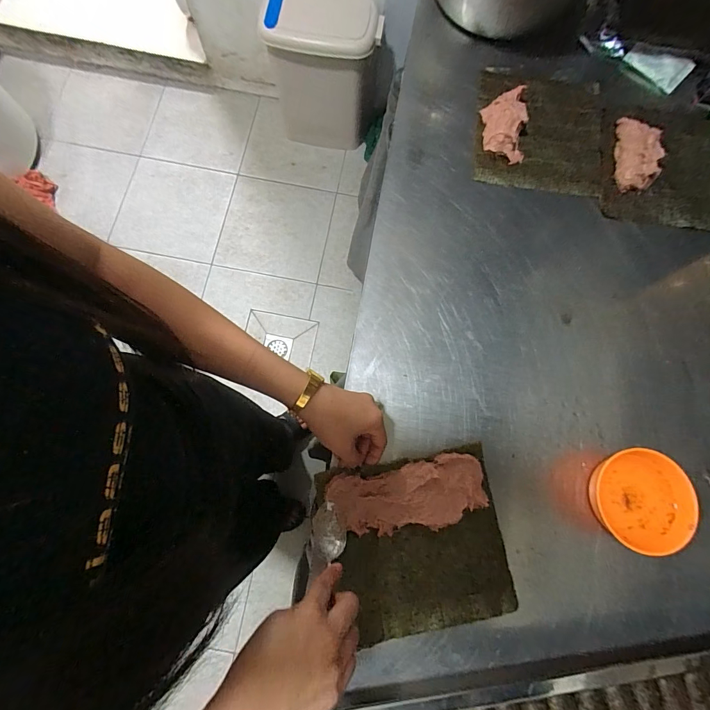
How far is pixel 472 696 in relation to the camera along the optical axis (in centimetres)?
34.4

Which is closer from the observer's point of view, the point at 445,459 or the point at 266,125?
the point at 445,459

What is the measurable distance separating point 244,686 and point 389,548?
192 millimetres

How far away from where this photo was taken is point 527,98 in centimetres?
53.5

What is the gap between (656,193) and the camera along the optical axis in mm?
516

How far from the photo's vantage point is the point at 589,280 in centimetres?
49.3

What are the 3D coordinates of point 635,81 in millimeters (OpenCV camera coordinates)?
(424, -412, 555)

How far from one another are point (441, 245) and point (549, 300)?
160 millimetres

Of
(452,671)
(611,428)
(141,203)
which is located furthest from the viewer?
(141,203)

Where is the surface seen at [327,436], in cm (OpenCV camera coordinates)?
(-2.7, 8.0, 36.2)

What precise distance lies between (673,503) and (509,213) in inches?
15.81

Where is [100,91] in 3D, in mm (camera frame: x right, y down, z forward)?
(-1033, -1072, 1497)

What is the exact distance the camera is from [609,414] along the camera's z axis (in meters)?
0.46

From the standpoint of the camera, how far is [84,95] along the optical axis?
149.3 cm

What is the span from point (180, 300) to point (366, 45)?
1.19m

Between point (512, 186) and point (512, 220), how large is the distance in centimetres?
5.6

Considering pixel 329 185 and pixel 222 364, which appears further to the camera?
pixel 329 185

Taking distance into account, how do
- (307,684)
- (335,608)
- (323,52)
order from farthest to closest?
(323,52) → (335,608) → (307,684)

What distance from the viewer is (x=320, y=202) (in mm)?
1425

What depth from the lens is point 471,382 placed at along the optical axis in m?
0.46

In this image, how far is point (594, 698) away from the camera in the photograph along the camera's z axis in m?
0.37

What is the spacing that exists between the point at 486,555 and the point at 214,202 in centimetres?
146.5

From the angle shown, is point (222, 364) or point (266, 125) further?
point (266, 125)
